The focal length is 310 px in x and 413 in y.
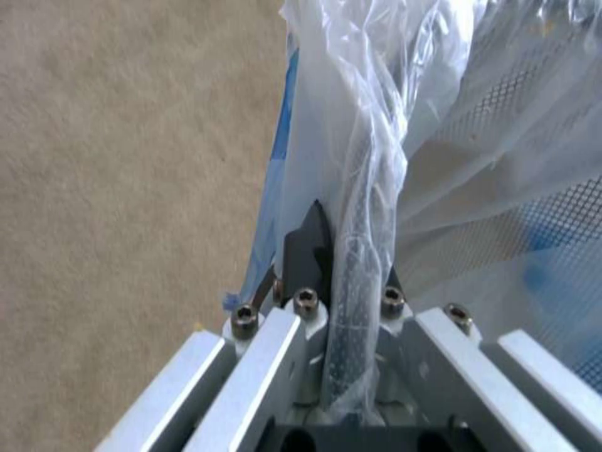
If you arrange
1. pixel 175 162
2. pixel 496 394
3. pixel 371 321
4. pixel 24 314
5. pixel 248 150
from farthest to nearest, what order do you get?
pixel 248 150 > pixel 175 162 > pixel 24 314 > pixel 371 321 > pixel 496 394

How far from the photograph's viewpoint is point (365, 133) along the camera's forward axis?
3.98 inches

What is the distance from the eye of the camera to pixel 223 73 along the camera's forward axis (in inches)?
28.71

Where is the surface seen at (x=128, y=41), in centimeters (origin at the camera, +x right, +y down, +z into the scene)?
(-34.6, -28.2, 61.4)

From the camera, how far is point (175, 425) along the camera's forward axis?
0.066 metres

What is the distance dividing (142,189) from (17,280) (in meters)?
0.193

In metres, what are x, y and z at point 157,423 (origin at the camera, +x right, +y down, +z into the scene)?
(-0.030, 0.030, 0.063)

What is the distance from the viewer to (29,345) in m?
0.392

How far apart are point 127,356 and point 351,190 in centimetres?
46.2

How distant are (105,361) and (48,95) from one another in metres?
0.341

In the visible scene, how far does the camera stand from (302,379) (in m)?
0.093

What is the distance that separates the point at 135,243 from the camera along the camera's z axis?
50.2 cm

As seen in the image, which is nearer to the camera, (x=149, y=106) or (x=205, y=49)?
(x=149, y=106)

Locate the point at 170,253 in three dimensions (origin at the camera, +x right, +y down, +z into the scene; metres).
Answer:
(-0.224, 0.033, 0.527)

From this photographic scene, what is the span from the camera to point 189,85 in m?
0.662

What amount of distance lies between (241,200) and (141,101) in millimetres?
237

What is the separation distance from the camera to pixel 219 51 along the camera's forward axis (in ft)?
2.449

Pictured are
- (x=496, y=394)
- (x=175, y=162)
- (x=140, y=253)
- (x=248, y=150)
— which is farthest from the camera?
(x=248, y=150)

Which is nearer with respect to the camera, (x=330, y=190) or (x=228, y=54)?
(x=330, y=190)

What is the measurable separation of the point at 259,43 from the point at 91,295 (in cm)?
63.4

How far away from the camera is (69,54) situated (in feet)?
1.766

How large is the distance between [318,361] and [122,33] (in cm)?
70.9

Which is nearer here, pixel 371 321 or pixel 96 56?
pixel 371 321
